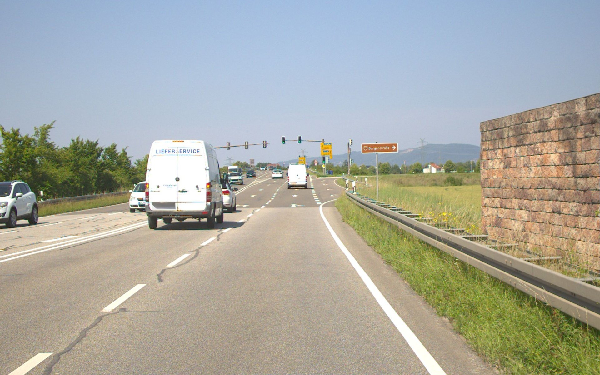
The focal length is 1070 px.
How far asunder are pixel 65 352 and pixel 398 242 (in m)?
13.0

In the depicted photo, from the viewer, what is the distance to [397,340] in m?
9.93

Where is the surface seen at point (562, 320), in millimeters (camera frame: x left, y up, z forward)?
(-1934, -992, 7827)

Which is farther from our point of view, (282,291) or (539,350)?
(282,291)

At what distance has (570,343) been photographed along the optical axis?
7878 millimetres

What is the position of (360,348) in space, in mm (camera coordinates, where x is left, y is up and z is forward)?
(-555, -1460, 9530)

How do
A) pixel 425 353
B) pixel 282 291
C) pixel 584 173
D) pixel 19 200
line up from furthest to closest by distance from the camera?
pixel 19 200, pixel 282 291, pixel 584 173, pixel 425 353

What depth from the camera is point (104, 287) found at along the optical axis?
14.7 m

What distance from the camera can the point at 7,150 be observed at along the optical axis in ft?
232

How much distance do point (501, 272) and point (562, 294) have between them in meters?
2.40

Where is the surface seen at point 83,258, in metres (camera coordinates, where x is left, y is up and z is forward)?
(4.04, -1.41, 20.19)

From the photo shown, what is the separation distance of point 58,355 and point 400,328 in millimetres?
3461

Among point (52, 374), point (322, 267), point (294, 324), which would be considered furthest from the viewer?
point (322, 267)

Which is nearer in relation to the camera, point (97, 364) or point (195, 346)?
point (97, 364)

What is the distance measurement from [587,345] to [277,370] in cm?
237

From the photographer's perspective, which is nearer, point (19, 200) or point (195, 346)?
point (195, 346)

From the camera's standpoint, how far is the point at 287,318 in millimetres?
11584

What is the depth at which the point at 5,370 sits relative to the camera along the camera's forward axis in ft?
27.9

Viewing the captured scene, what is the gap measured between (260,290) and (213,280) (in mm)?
1560

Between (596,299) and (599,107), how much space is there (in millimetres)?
5462

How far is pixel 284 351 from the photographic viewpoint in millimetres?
9317

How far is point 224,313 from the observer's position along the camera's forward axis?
12011 mm

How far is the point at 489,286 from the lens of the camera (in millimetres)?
12159
